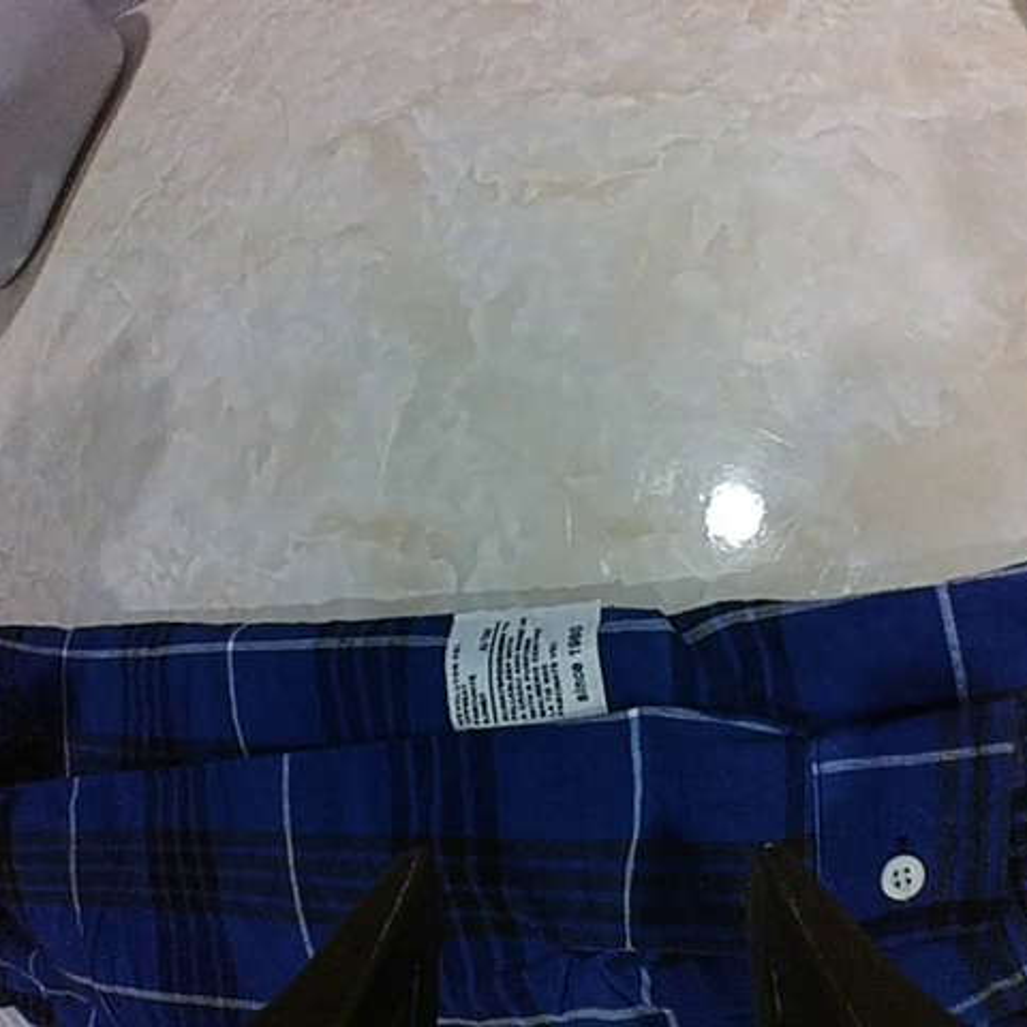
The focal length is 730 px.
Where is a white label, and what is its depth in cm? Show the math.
Position in the image: (520, 664)
Opposite edges: (519, 611), (529, 722)
Apparent size = √((529 − 519)² + (722 − 611)²) = 111 px
Physical size ≈ 3.5 cm
Depth = focal length × physical size / apparent size = 730 × 3.5 / 111 = 23.0 cm
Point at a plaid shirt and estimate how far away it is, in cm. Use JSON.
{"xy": [202, 790], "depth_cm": 23.9}
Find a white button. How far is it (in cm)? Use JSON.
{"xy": [906, 876], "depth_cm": 16.3}
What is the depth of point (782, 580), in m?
0.215
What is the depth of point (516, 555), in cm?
24.3
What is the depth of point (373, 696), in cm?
23.0
